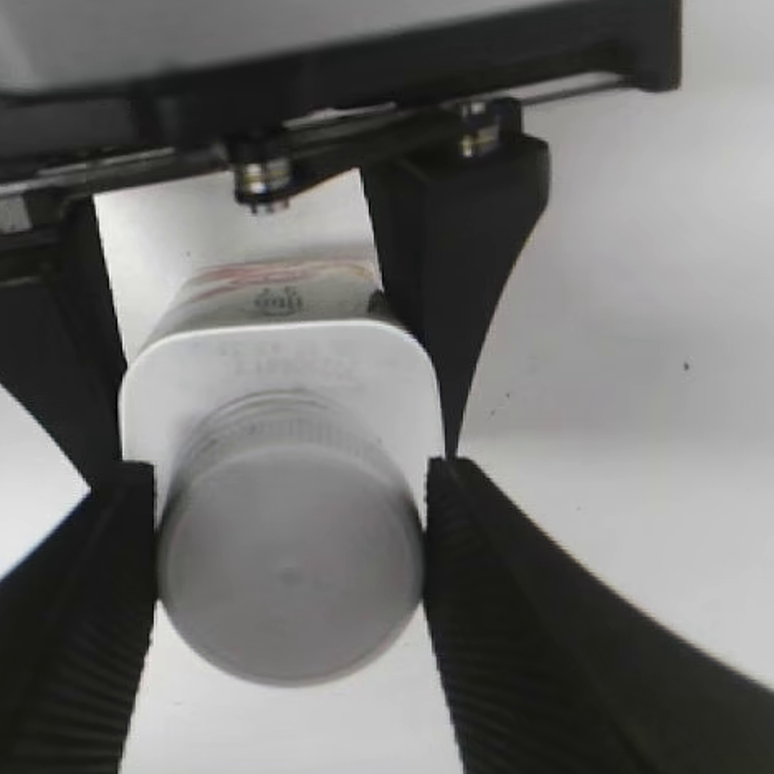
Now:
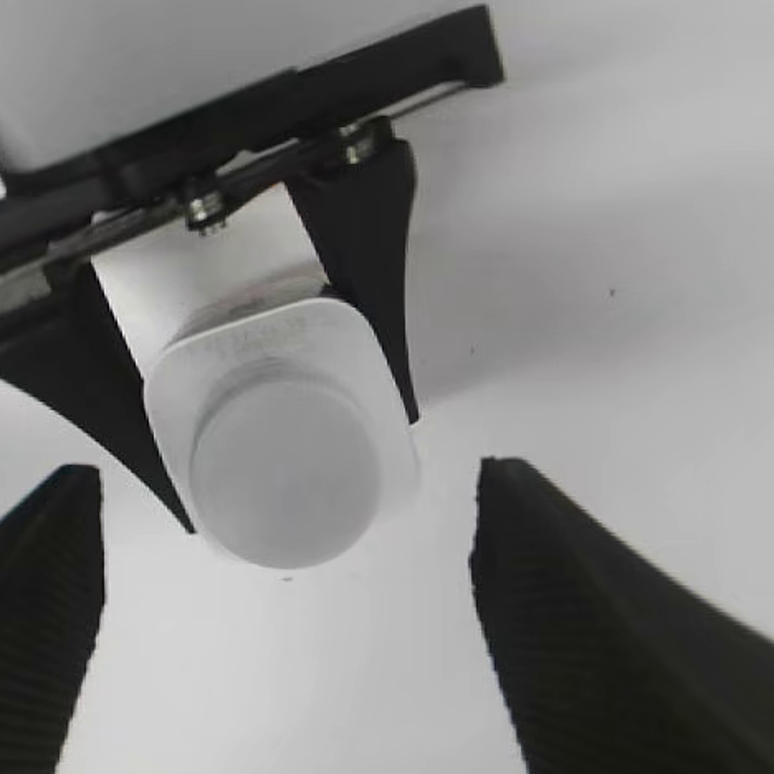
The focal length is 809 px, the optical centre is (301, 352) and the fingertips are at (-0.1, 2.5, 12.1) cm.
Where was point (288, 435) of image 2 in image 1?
[304, 517]
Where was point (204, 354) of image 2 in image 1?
[214, 358]
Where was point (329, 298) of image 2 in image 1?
[391, 324]
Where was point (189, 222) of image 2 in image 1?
[238, 190]
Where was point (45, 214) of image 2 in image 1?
[41, 133]
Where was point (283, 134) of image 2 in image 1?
[384, 97]
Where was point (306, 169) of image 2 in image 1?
[407, 151]
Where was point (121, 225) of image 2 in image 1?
[141, 162]
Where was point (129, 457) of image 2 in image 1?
[76, 449]
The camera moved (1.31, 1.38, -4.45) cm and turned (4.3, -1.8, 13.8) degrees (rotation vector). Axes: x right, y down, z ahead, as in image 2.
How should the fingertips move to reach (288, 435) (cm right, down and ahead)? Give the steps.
Same point in image 1: (304, 517)
Lens distortion: small
With the camera's turn undone = (304, 517) rotated by (-4.3, 1.8, -13.8) degrees = (377, 572)
Disparity in y = 572 − 435 = 137 px
Pixels from centre = 572 − 352 = 220 px
Depth = (focal length × move down − pixels from centre × move ahead) ÷ disparity = (809 × 1.38 − 220 × (-4.45)) ÷ 137 = (1116.42 − (-979)) ÷ 137 = 2095.42 ÷ 137 = 15.3 cm
Right of the camera = (x − centre x) × depth ÷ focal length = (288 − 301) × 15.3 ÷ 809 = -0.2 cm
Down from the camera = (y − centre y) × depth ÷ focal length = (435 − 352) × 15.3 ÷ 809 = 1.6 cm
From the fingertips = (right, down, depth) − fingertips = (-0.2, 1.6, 15.3) − (-0.1, 2.5, 12.1) = (-0.1, -0.9, 3.2) cm
Between the fingers? no
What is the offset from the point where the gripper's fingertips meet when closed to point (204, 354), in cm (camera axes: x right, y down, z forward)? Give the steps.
Same point in image 1: (214, 358)
Lens distortion: small
With the camera's turn undone = (214, 358) rotated by (-4.3, 1.8, -13.8) degrees = (250, 436)
Disparity in y = 436 − 354 = 82 px
Pixels from centre = 436 − 352 = 84 px
Depth = (focal length × move down − pixels from centre × move ahead) ÷ disparity = (809 × 1.38 − 84 × (-4.45)) ÷ 82 = (1116.42 − (-373.8)) ÷ 82 = 1490.22 ÷ 82 = 18.2 cm
Right of the camera = (x − centre x) × depth ÷ focal length = (204 − 301) × 18.2 ÷ 809 = -2.2 cm
Down from the camera = (y − centre y) × depth ÷ focal length = (354 − 352) × 18.2 ÷ 809 = 0.0 cm
From the fingertips = (right, down, depth) − fingertips = (-2.2, 0.0, 18.2) − (-0.1, 2.5, 12.1) = (-2.1, -2.5, 6.1) cm
Between the fingers? no
